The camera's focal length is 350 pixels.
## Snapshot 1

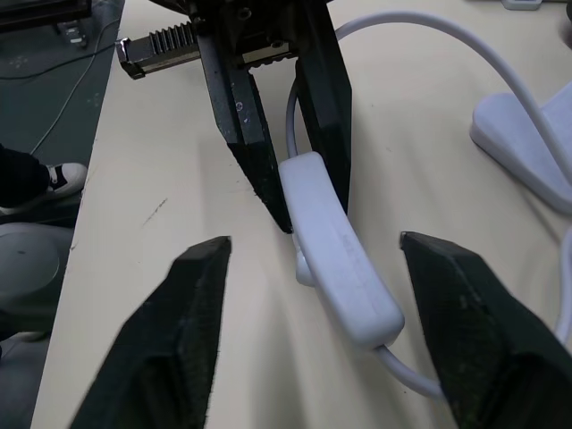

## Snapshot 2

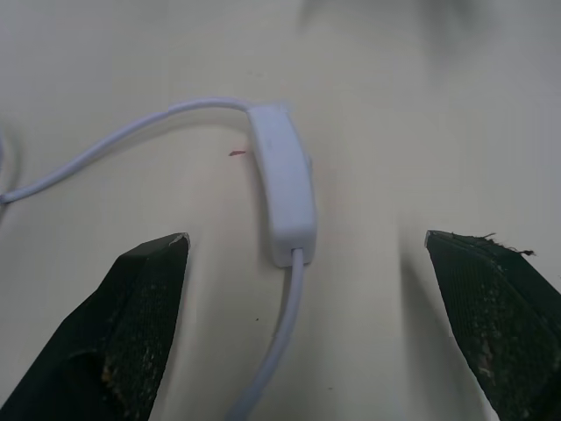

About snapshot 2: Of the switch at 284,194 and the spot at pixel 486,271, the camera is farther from the switch at 284,194.
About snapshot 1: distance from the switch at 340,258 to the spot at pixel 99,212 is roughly 152 millimeters
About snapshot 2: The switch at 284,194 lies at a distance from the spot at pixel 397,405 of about 67 millimeters.
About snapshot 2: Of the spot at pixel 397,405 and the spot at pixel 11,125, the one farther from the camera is the spot at pixel 11,125.
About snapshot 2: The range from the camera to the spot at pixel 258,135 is 119 millimeters.
